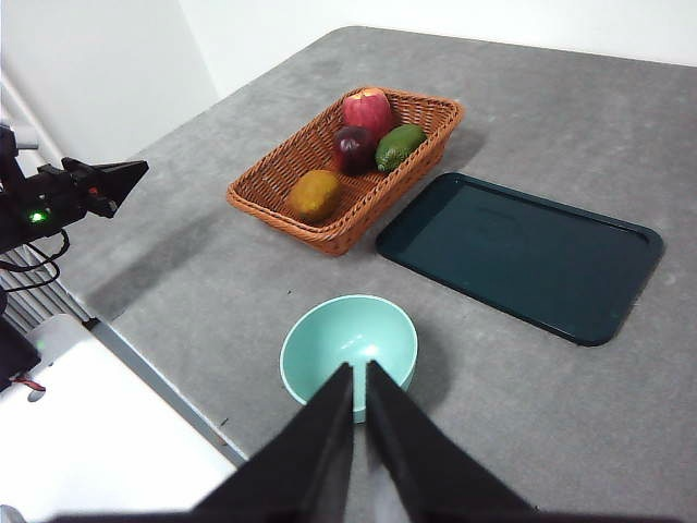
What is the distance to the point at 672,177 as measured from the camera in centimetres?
56.1

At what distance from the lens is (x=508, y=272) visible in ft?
1.66

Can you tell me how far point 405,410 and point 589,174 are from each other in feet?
1.90

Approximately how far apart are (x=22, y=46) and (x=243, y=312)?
1.01 m

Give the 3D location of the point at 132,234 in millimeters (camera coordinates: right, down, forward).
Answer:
(-315, -36, 690)

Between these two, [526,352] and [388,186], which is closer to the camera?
[526,352]

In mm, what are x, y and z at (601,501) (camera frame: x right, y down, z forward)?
(174, 172, 351)

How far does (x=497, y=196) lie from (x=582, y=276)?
15.0cm

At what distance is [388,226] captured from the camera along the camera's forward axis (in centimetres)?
59.3

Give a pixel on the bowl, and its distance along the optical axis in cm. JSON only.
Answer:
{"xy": [349, 343], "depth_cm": 46.7}

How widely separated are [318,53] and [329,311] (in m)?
0.72

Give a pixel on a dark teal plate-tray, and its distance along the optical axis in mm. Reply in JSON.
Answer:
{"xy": [522, 254], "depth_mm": 521}

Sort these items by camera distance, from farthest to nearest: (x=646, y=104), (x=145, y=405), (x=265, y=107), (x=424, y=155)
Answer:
(x=265, y=107) → (x=646, y=104) → (x=424, y=155) → (x=145, y=405)

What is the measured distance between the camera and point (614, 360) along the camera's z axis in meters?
0.42

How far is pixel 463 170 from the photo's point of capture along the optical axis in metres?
0.64

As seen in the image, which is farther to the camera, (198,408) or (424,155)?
(424,155)

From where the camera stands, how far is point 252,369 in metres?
0.49

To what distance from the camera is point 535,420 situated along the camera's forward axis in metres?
0.40

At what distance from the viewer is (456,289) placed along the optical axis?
0.51 meters
